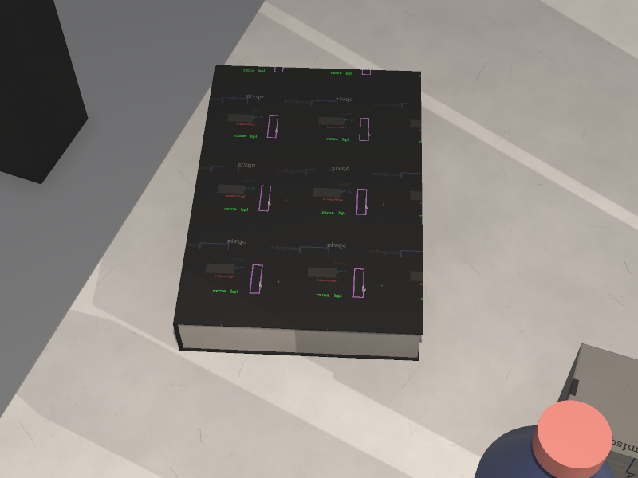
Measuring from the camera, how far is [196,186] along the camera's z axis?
0.697 metres

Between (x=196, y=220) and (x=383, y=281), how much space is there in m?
0.137

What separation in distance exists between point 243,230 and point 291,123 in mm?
104

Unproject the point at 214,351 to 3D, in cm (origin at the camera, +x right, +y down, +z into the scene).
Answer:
(-7.0, 7.6, 65.9)

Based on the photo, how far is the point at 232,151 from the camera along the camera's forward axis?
2.348 feet

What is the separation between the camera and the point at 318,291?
2.114ft

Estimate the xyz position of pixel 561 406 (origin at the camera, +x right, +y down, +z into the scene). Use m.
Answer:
(0.100, 0.069, 0.407)

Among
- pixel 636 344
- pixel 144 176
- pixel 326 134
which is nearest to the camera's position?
pixel 636 344

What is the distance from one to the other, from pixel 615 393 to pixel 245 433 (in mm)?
228

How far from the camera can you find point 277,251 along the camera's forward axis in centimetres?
66.4

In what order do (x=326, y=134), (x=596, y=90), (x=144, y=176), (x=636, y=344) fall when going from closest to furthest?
(x=636, y=344), (x=326, y=134), (x=596, y=90), (x=144, y=176)

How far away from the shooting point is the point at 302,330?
2.078 feet

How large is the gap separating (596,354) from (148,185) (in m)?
0.355

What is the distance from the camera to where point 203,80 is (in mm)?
1879

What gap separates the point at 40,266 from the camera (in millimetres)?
1632

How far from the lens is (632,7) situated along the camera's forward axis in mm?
855

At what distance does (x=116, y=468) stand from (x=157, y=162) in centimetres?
119.4

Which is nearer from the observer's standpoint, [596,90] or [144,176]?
[596,90]

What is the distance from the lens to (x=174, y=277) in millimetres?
695

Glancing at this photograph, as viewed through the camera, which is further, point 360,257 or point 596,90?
point 596,90

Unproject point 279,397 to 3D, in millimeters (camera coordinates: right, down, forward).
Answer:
(-26, 103, 639)

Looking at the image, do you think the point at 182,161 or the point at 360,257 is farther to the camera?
the point at 182,161

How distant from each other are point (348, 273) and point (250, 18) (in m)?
1.416
